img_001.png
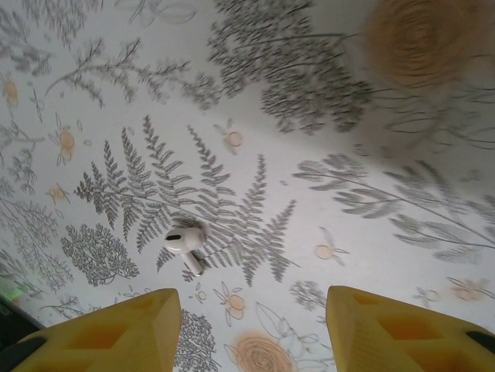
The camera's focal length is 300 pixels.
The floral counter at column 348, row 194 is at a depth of 14.2 centimeters.
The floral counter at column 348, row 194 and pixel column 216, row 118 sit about 7.6 centimeters from each other.
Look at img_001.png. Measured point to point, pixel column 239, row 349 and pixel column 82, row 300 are 14.3 centimeters apart.
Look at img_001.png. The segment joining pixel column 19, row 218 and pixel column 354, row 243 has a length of 26.5 centimeters.
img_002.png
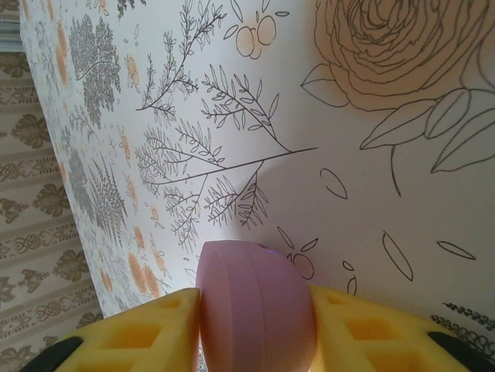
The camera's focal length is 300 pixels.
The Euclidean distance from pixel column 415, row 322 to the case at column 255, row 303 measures 3.7 centimeters.
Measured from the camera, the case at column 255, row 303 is 7.7 centimeters away.
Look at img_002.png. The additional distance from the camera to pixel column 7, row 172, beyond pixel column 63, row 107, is 19.4 centimeters.
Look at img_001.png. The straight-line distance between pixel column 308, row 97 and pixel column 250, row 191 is 5.6 centimeters.
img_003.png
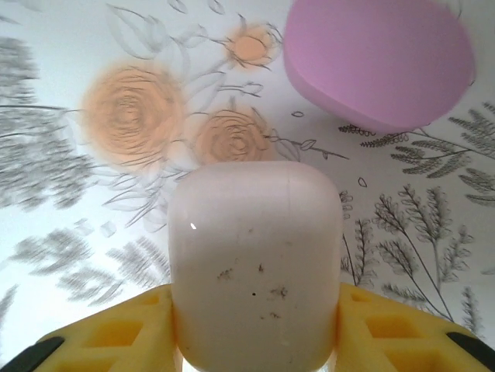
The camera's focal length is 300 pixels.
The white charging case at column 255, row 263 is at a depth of 7.1 centimeters.
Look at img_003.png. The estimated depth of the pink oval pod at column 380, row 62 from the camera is 9.1 centimeters.
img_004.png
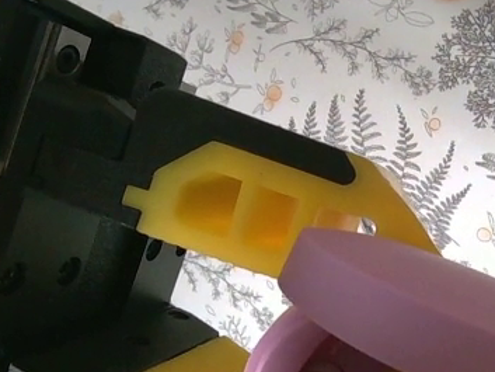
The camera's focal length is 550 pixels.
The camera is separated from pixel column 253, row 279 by 41.2 centimeters.
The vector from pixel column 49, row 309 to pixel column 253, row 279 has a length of 30.1 centimeters.
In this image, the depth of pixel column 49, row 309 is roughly 11.8 centimeters.
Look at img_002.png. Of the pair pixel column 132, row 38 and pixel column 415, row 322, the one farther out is pixel column 132, row 38.
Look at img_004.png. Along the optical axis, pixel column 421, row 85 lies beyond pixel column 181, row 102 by 24.0 centimeters.
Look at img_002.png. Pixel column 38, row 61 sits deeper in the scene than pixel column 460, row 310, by 38.1 centimeters.
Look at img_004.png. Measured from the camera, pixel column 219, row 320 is 43.2 centimeters away.
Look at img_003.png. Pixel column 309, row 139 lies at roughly 11.7 centimeters from the camera.
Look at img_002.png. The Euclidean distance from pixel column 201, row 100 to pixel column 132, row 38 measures 7.5 centimeters.
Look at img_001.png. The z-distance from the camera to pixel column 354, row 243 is 14.7 centimeters.
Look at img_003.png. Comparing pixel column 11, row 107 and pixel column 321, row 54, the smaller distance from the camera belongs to pixel column 321, row 54.
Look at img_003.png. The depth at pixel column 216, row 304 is 7.3 centimeters.
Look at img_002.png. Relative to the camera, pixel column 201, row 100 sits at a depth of 12.8 centimeters.
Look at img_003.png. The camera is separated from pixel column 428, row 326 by 6.5 centimeters.
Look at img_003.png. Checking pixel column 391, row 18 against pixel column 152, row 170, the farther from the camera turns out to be pixel column 152, row 170.
